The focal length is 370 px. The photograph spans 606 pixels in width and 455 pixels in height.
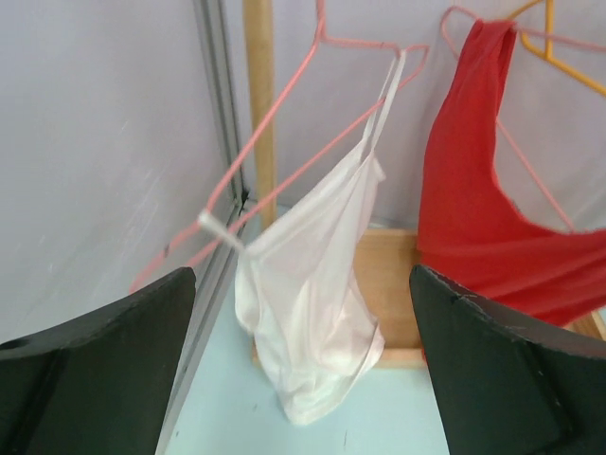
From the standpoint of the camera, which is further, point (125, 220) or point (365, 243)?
point (365, 243)

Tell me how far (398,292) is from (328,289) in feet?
0.58

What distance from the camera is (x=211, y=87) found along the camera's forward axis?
580 millimetres

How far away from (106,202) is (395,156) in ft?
1.52

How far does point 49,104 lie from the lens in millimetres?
291

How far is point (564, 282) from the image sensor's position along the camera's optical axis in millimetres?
343

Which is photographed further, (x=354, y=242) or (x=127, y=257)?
(x=354, y=242)

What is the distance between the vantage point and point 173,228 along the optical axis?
0.57m

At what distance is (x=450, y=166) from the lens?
1.577ft

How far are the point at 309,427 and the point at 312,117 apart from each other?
0.49 m

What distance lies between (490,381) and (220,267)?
2.158 ft

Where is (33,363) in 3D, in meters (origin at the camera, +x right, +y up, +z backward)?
(-0.046, -0.022, -0.061)

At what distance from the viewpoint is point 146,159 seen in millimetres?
450

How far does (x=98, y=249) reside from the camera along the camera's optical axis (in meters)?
0.39

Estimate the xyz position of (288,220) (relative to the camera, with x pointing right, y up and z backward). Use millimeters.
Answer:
(-20, 11, -409)

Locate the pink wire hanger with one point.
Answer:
(359, 44)

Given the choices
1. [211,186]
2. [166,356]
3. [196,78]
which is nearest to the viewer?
[166,356]

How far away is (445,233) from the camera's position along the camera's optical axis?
52.1cm
